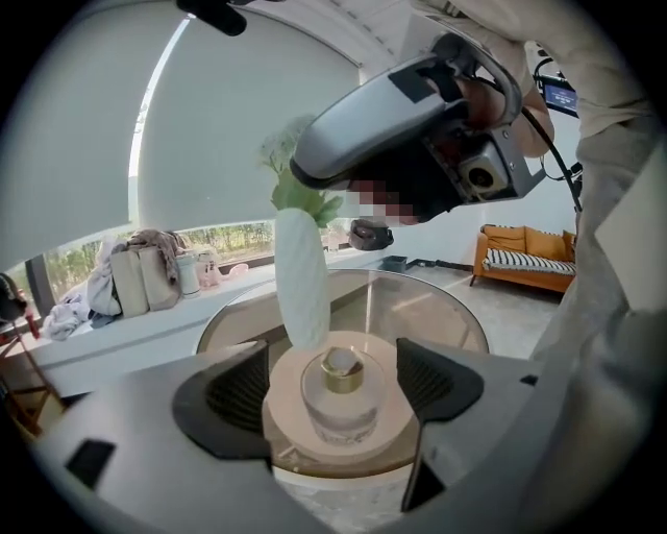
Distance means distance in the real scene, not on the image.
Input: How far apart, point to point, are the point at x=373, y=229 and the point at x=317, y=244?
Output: Roughly 45 in in a straight line.
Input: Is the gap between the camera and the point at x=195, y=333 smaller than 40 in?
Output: Yep.
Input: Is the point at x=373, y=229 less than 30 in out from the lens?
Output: Nope.
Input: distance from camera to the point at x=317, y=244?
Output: Estimated at 8 in.
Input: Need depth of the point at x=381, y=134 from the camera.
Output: It's 3 in away.
